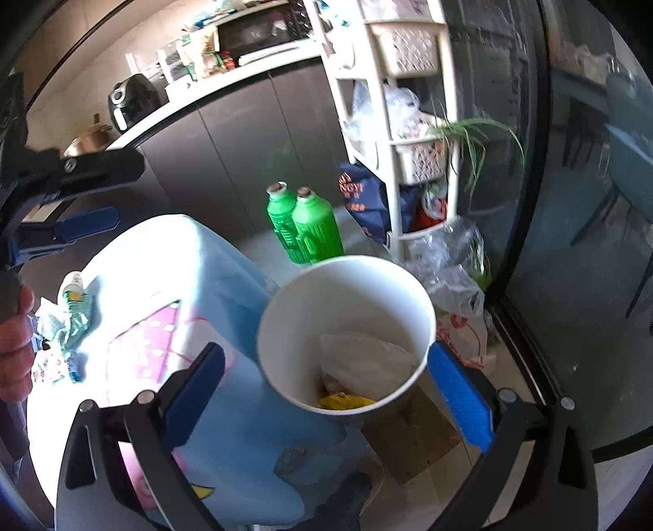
The surface at (x=398, y=124) and the white round plastic bin at (x=286, y=327): which is further from the camera?
A: the white round plastic bin at (x=286, y=327) B: the surface at (x=398, y=124)

B

depth of the blue cloth-covered table at (x=163, y=262)
A: 66 cm B: 26 cm C: 42 cm D: 105 cm

B

What is the depth value of the surface at (x=143, y=132)?
A: 46 cm B: 105 cm C: 69 cm

C

So how far is the white round plastic bin at (x=286, y=327) from the blue cloth-covered table at (x=163, y=262)?
A: 9 cm B: 18 cm

B

Between the surface at (x=242, y=313) and the surface at (x=337, y=130), which is further from where the shot was taken?
A: the surface at (x=337, y=130) B: the surface at (x=242, y=313)

A

